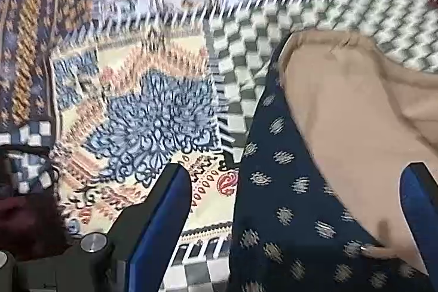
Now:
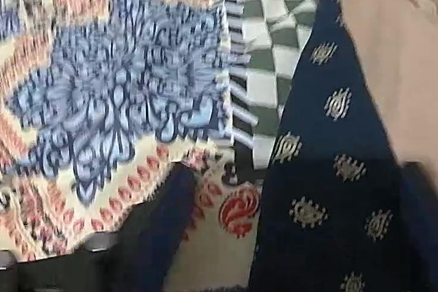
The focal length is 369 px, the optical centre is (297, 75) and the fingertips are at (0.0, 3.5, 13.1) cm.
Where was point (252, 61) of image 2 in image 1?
[230, 109]
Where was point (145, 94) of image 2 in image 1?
[172, 133]
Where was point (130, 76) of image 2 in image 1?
[163, 123]
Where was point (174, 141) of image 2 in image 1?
[191, 152]
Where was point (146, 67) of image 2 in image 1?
[171, 117]
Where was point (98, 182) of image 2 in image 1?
[151, 179]
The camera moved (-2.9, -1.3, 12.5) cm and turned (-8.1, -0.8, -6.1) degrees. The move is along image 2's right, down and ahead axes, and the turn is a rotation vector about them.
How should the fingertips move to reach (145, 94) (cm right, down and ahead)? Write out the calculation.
In image 1: (172, 133)
Lens distortion: large, but it mostly cancels out here
Without the rotation = (172, 133) rotated by (8.1, 0.8, 6.1) degrees = (176, 67)
Shift in x = 176 - 145 = 31 px
Pixels from centre = 176 - 297 = -121 px
Depth = (focal length * move right - pixels from centre * move ahead) / shift = (369 * (-2.9) - (-121) * 12.5) / 31 = (-1070.1 - (-1512.5)) / 31 = 442.4 / 31 = 14.3 cm
Right of the camera: about -6.2 cm
Down from the camera: about 0.8 cm
From the fingertips = (right, down, depth) - fingertips = (-6.2, 0.8, 14.3) - (0.0, 3.5, 13.1) = (-6.2, -2.7, 1.2) cm
Would the fingertips close on that exact spot? no
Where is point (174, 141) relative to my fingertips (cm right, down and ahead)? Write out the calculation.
In image 1: (191, 152)
Lens distortion: small
Without the rotation = (191, 152) rotated by (8.1, 0.8, 6.1) degrees = (194, 88)
Shift in y = 88 - 141 = -53 px
Pixels from centre = 88 - 75 = 13 px
Depth = (focal length * move down - pixels from centre * move ahead) / shift = (369 * (-1.3) - 13 * 12.5) / (-53) = (-479.7 - 162.5) / (-53) = -642.2 / (-53) = 12.1 cm
Right of the camera: about -4.3 cm
Down from the camera: about 2.3 cm
From the fingertips = (right, down, depth) - fingertips = (-4.3, 2.3, 12.1) - (0.0, 3.5, 13.1) = (-4.3, -1.2, -1.0) cm
Would the fingertips close on that exact spot? maybe
